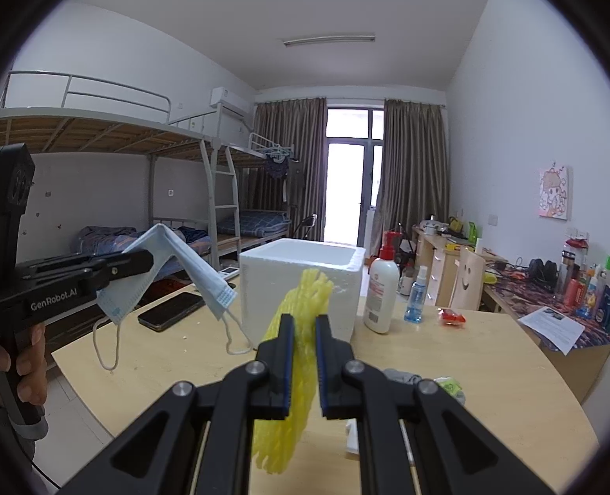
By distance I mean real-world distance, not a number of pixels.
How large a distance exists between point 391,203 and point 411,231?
1.695 ft

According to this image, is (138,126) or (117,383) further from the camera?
(138,126)

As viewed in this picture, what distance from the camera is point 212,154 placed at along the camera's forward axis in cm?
189.8

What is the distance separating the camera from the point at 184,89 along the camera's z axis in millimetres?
2322

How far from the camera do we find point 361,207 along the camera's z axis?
3817mm

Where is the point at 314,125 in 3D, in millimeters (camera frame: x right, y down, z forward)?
(162, -2014, 3607)

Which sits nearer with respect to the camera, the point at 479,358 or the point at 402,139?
the point at 479,358

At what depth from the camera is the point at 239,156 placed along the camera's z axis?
8.940ft

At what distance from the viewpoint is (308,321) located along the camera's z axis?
0.112 m

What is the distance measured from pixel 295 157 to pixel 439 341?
380.0 centimetres

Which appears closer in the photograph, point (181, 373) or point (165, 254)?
point (165, 254)

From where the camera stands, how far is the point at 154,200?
2.350 metres

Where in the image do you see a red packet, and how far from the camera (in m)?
(452, 316), 0.458 m

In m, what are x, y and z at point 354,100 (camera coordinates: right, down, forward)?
(0.825, -2.464, 3.404)

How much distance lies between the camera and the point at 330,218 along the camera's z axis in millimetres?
3995

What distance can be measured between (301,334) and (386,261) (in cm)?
35.6

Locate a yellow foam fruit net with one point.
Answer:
[305,364]

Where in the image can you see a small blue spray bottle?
(417, 300)

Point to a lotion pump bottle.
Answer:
(381, 294)

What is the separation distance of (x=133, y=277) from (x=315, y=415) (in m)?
0.249

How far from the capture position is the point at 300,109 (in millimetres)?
3621
